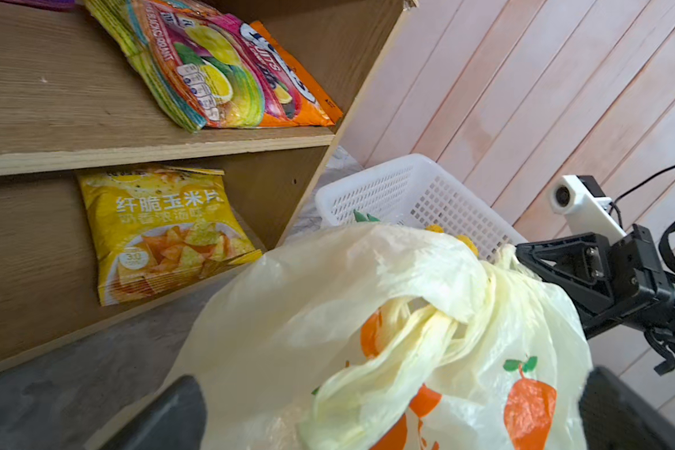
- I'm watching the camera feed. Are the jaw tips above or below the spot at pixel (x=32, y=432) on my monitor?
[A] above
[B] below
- [A] above
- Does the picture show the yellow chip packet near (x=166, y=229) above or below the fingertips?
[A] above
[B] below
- [A] above
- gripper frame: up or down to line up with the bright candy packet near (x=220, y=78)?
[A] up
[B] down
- [A] up
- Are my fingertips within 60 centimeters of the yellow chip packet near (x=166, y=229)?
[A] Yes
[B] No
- [A] Yes
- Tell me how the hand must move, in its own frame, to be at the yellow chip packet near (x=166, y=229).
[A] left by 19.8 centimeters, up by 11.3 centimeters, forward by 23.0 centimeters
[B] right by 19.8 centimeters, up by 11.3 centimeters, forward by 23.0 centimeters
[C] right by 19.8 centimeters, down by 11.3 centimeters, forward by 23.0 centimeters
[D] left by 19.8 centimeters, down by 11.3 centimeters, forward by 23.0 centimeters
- [D] left by 19.8 centimeters, down by 11.3 centimeters, forward by 23.0 centimeters
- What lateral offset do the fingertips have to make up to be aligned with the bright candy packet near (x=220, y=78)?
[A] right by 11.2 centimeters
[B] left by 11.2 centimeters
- [B] left by 11.2 centimeters
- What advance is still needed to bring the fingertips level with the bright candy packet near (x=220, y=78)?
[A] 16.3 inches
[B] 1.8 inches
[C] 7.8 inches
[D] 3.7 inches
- [C] 7.8 inches
